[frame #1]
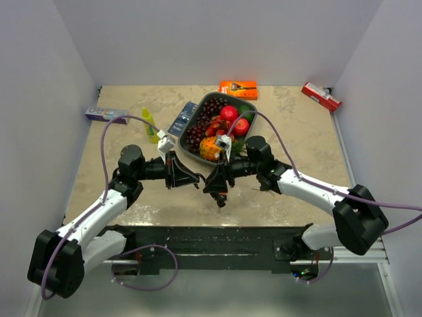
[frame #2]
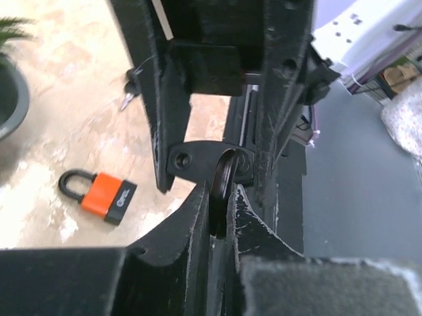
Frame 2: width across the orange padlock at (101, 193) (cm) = 4.1
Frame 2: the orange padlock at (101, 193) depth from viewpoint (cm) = 30.7
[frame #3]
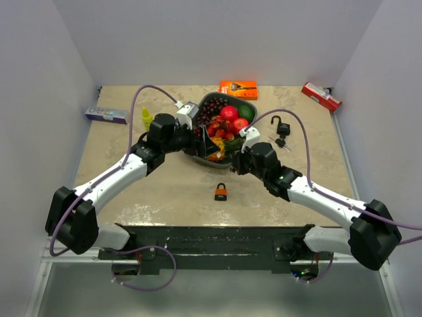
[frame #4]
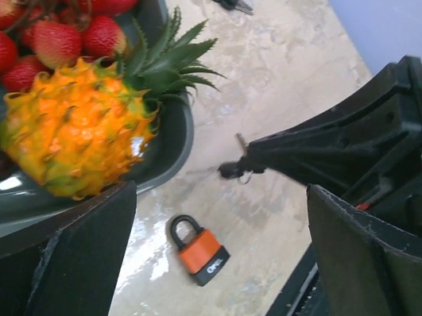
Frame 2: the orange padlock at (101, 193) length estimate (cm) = 7.2
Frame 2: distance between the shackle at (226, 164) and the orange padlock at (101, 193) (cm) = 20.9
